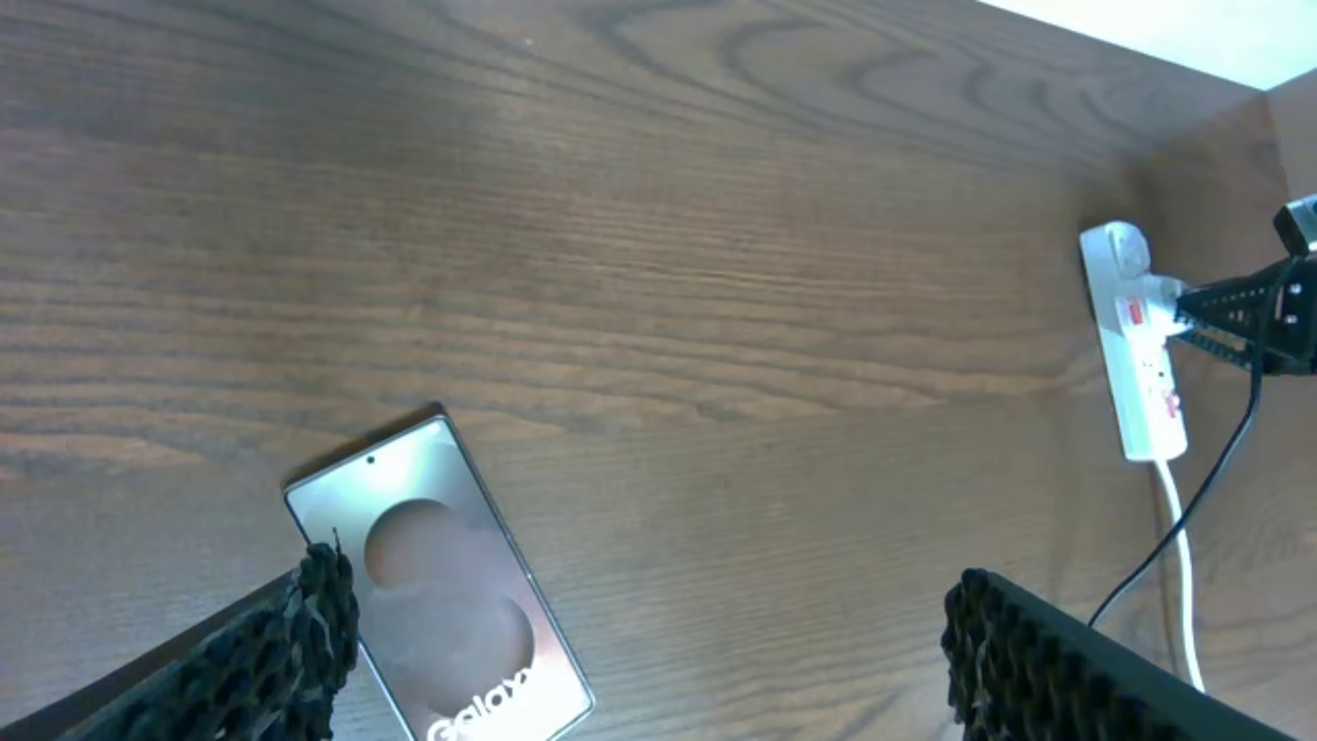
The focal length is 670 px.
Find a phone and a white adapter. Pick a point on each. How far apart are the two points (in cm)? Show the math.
Phone: pixel (464, 645), depth ≈ 30.8 cm
White adapter: pixel (1132, 295), depth ≈ 54.6 cm
Gap in the image plane ≈ 51.5 cm
Depth gap = 54.6 − 30.8 = 23.8 cm
Total distance = √(gap in the image plane² + depth gap²) = √(51.5² + 23.8²) = 56.7 cm
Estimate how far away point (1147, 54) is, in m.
0.709
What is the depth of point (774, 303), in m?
0.431
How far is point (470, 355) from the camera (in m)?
0.340
